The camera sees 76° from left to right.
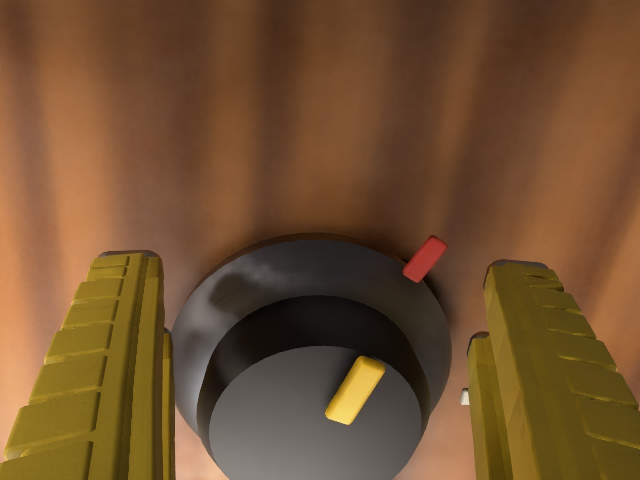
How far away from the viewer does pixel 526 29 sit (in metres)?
0.141

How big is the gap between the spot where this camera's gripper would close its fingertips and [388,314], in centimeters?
2.8

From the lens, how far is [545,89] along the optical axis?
0.149 metres

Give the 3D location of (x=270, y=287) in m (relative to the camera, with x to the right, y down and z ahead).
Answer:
(-0.018, 0.018, 0.151)

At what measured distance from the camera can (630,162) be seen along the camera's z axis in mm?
161

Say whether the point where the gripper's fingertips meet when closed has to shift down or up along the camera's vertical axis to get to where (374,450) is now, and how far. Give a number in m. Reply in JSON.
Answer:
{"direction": "down", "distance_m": 0.050}

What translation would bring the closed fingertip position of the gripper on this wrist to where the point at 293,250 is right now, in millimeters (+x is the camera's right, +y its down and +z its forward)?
(-12, -21, 8)

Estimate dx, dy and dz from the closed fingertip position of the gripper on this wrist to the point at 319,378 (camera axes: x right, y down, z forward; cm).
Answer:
(-0.2, 2.1, -1.0)

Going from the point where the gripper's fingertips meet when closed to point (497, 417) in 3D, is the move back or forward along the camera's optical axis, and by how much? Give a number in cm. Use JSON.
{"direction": "back", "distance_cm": 3.0}

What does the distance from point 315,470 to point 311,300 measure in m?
0.061

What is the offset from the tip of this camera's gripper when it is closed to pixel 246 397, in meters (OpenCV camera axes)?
(-0.026, 0.027, -0.009)

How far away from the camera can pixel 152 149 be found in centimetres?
14.7

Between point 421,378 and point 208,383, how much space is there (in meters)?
0.076

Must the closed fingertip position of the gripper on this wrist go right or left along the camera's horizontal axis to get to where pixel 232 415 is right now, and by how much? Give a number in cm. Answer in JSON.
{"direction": "left", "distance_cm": 3.1}

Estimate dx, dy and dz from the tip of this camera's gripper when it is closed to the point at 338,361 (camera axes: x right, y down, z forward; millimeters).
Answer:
(4, 15, -11)

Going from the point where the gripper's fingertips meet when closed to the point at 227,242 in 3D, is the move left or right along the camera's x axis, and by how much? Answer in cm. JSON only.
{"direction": "left", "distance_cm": 3.9}

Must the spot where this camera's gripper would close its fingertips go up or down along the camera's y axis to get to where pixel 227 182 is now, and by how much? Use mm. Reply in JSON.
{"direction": "up", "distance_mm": 47}

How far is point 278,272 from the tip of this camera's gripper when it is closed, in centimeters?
2.2

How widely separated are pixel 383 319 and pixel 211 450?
0.254ft

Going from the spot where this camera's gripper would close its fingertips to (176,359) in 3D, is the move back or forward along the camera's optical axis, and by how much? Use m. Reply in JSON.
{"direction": "forward", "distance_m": 0.018}
